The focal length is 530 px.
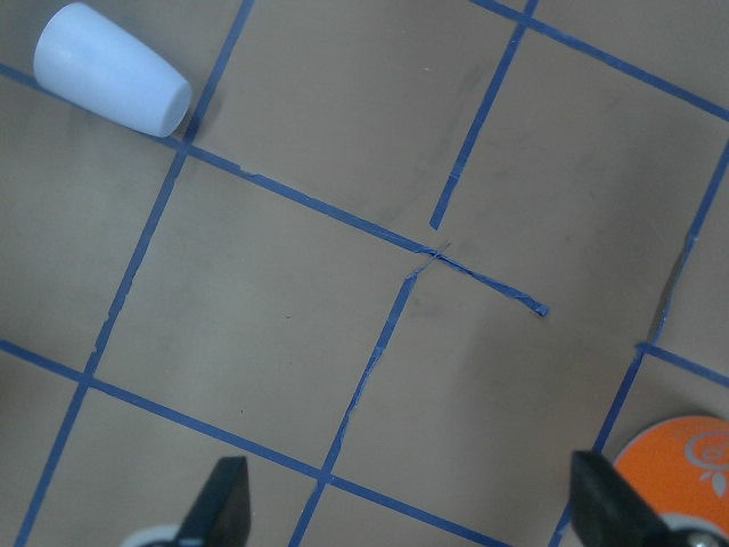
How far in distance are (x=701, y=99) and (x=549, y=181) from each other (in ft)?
0.553

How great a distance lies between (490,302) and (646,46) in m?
0.288

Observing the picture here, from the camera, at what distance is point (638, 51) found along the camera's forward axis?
19.88 inches

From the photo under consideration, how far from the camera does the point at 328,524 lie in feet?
1.689

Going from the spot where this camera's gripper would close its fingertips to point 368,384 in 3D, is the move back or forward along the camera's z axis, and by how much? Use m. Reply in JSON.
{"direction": "forward", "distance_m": 0.350}

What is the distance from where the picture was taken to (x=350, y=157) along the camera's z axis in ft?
1.641

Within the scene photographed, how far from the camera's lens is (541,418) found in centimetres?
51.8

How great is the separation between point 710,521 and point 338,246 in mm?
367

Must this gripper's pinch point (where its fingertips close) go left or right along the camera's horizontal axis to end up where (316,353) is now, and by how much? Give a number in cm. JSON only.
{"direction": "left", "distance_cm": 6.0}

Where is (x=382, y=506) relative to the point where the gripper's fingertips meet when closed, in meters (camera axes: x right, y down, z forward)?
(0.004, 0.168, 0.355)

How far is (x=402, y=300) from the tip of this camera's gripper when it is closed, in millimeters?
350

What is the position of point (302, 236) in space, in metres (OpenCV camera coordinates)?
(-0.060, -0.037, 0.502)

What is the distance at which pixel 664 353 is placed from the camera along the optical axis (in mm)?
519

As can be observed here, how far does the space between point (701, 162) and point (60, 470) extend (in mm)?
685

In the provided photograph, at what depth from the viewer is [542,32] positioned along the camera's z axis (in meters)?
0.501

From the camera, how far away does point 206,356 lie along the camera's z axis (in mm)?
504

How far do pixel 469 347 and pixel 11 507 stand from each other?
466 millimetres

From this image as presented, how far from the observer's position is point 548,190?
1.667 feet

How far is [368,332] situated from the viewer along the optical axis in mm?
508

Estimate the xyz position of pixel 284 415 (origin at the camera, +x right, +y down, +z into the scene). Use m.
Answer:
(-0.079, 0.135, 0.509)

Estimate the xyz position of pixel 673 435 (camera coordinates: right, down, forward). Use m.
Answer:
(0.279, 0.146, 0.478)

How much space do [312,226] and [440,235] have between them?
122 millimetres
